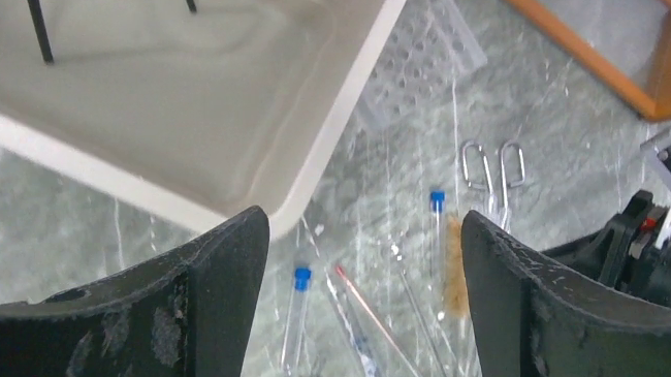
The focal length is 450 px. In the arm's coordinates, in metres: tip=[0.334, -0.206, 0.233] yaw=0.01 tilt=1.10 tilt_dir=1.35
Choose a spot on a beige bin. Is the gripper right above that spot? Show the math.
Beige bin: at (187, 108)
Where the gripper would land: (300, 221)
Offset right in the image ≈ -0.056 m
Offset up in the image ≈ 0.089 m
Image right, in the arm's axes = (cos(yaw), sin(yaw)) = (cos(0.01), sin(0.01)) = (1.000, 0.010)
Image up, in the arm's axes = (-sin(yaw), cos(yaw)) = (-0.010, 1.000)
Move = offset right × image right + offset up × image up = -0.056 × (1.000, 0.010) + 0.089 × (-0.010, 1.000) = (-0.057, 0.088) m
Target = tip + move = (0.334, -0.206) + (-0.057, 0.088) = (0.277, -0.118) m
Length of the move = √((-0.057)² + 0.088²) = 0.105 m
Lined up (within 0.02 m)? 0.105 ≥ 0.02, so no
